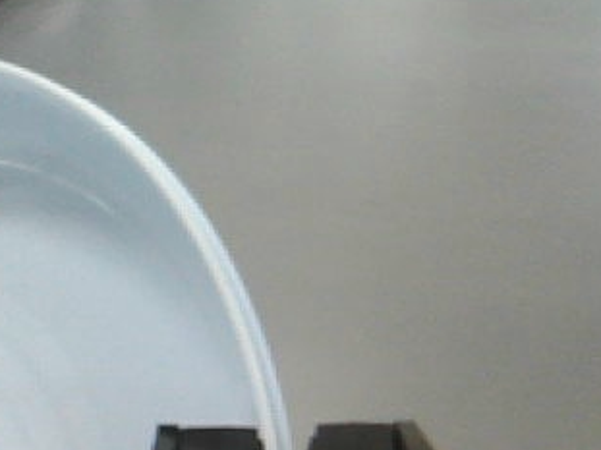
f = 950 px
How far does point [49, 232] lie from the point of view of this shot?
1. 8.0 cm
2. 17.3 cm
2.
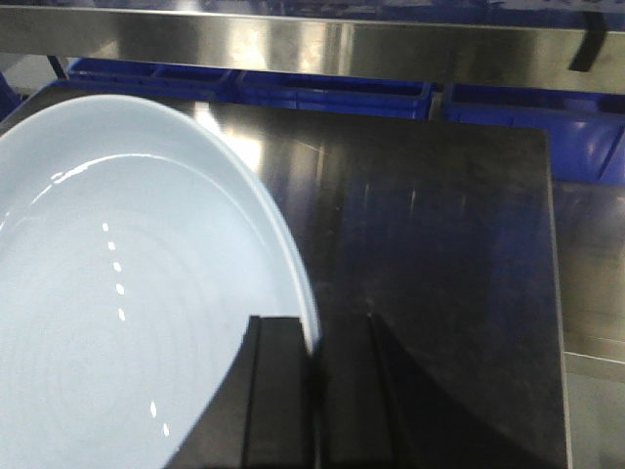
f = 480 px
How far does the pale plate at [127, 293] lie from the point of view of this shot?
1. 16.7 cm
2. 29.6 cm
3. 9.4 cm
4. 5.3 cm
1.
